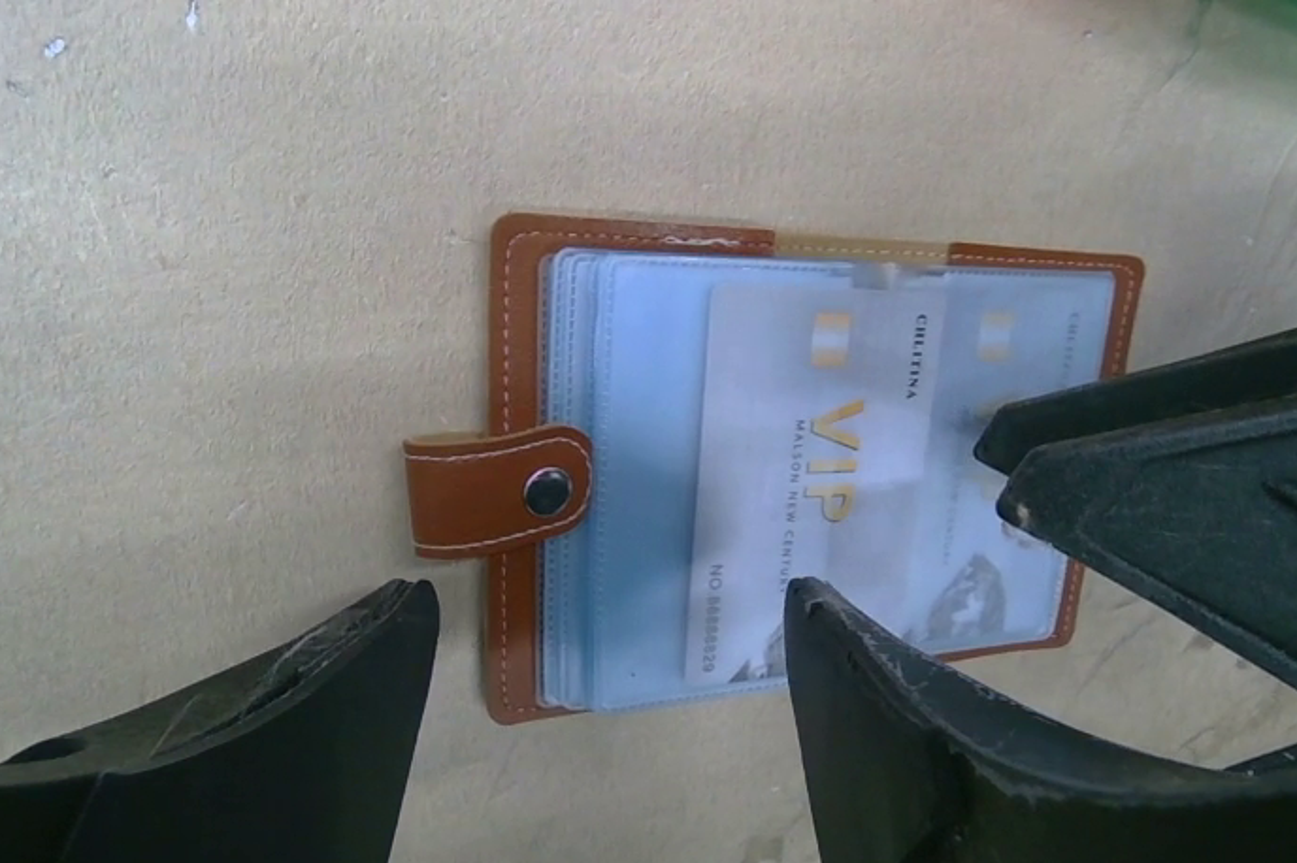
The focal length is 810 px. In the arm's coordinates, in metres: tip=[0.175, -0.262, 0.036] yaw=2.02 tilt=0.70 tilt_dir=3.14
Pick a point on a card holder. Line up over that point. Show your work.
Card holder: pixel (574, 456)
Going straight down, the gripper lands at: (586, 573)
Error right in the picture: about -0.003 m
Error up in the picture: about 0.025 m
Picture right, in the arm's axes = (cos(yaw), sin(yaw)) = (cos(2.02), sin(2.02)) = (-0.434, 0.901)
Picture up, in the arm's axes = (-sin(yaw), cos(yaw)) = (-0.901, -0.434)
Move = error right * picture right + error up * picture up = -0.003 * (-0.434, 0.901) + 0.025 * (-0.901, -0.434) = (-0.021, -0.014) m
New position = tip + move = (0.175, -0.262) + (-0.021, -0.014) = (0.154, -0.276) m
Distance to move = sqrt((-0.021)^2 + (-0.014)^2) = 0.025 m
Lined up to begin with (within 0.02 m)? 0.025 >= 0.02, so no
